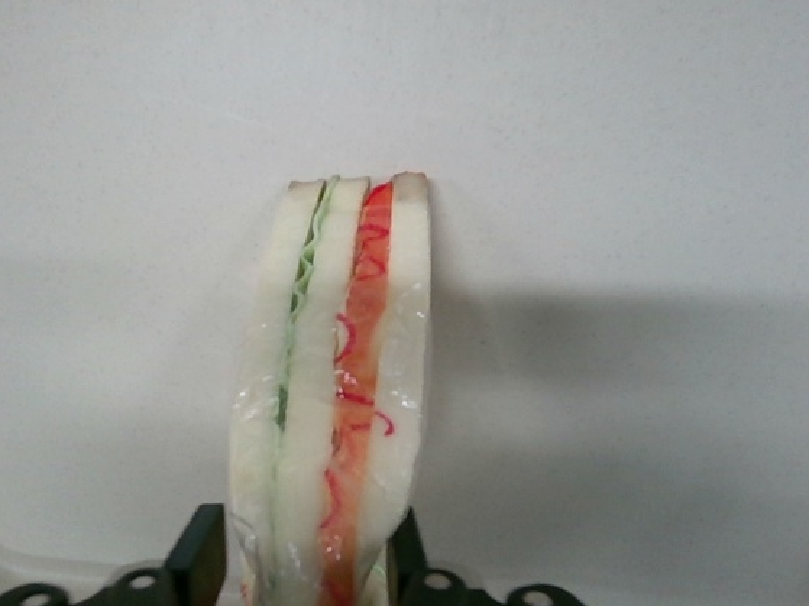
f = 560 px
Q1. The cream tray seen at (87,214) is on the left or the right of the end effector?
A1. From what I can see, left.

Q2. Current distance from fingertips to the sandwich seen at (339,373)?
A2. Approximately 2 inches.

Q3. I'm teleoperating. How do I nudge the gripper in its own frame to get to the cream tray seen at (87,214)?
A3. Move the gripper 3 inches to the left, 4 inches up and 2 inches forward.

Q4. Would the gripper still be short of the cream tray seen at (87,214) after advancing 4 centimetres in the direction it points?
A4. yes

